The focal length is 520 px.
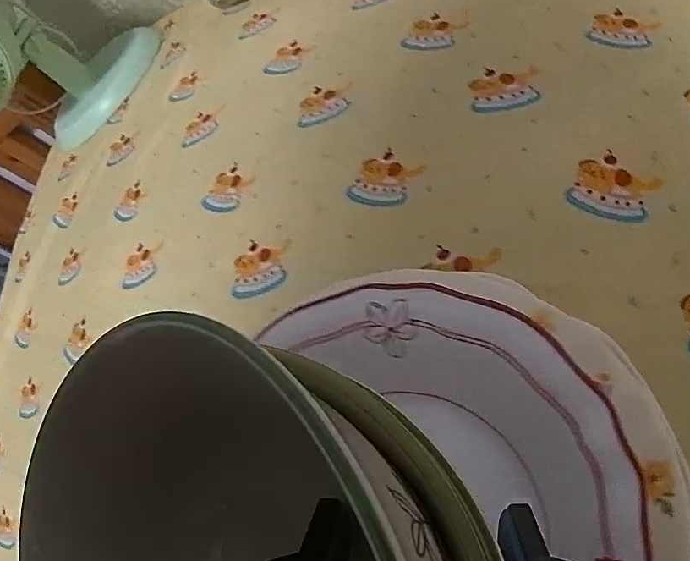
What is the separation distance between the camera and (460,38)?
0.963ft

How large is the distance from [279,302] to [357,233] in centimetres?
5.3

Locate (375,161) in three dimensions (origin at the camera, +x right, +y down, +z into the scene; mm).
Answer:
(15, -66, 280)

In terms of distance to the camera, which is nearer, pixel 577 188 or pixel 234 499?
pixel 234 499

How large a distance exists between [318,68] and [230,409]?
11.33 inches

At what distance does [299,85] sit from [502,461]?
28.5cm

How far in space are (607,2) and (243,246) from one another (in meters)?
0.27

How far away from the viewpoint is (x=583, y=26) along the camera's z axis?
0.26m

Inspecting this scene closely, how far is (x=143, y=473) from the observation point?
0.419 ft

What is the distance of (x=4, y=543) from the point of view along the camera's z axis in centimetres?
33.9

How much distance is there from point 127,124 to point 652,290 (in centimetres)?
46.9

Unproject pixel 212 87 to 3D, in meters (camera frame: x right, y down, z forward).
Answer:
(-0.112, -0.163, 0.407)

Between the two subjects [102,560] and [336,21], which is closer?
[102,560]

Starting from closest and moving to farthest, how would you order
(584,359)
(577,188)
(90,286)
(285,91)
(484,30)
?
(584,359) < (577,188) < (484,30) < (285,91) < (90,286)

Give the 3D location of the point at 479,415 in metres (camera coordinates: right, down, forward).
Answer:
(0.045, 0.044, 0.165)

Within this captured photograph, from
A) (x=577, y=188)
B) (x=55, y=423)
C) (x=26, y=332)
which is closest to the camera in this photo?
(x=55, y=423)

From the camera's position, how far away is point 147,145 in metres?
0.42

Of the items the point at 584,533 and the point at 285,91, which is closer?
the point at 584,533

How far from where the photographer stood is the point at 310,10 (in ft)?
1.28

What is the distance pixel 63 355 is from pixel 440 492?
1.224ft

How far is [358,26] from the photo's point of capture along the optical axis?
34.8cm

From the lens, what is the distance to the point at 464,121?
263 mm

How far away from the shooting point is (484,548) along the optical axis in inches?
3.13
